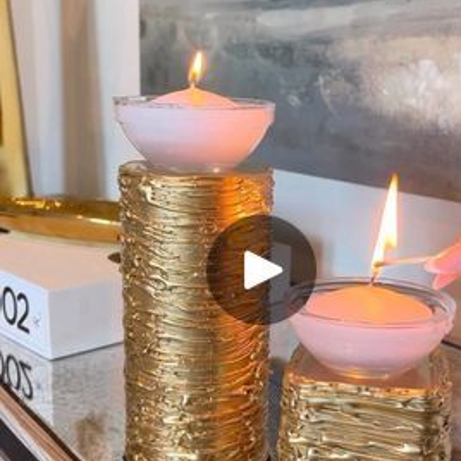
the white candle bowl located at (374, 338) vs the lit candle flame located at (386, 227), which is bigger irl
The white candle bowl

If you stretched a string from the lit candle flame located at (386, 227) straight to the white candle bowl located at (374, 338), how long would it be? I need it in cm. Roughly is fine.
10cm

